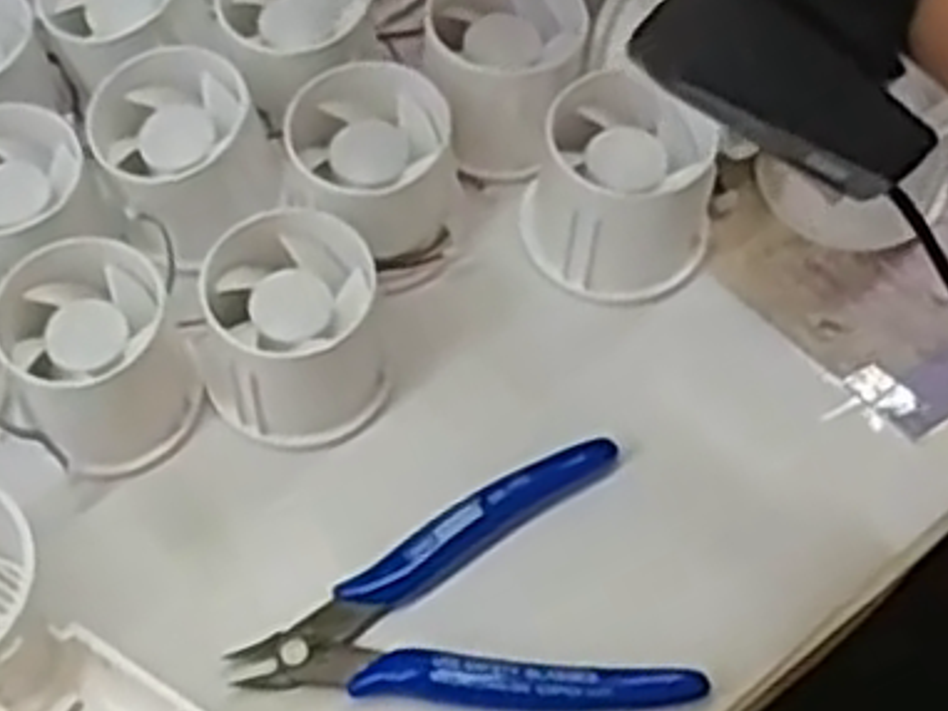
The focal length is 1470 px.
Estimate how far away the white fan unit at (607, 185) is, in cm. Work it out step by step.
Opposite edges: (619, 65), (619, 304)
Physical size ≈ 7.4 cm
Size in pixels = 304 − 65 = 239 px
Distance from the camera = focal length × physical size ÷ size in pixels = 1470 × 7.4 ÷ 239 = 45.5 cm
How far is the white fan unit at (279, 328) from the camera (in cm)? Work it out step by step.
Opposite edges: (290, 206), (290, 449)
Physical size ≈ 7.2 cm
Size in pixels = 449 − 206 = 243 px
Distance from the camera = focal length × physical size ÷ size in pixels = 1470 × 7.2 ÷ 243 = 43.6 cm
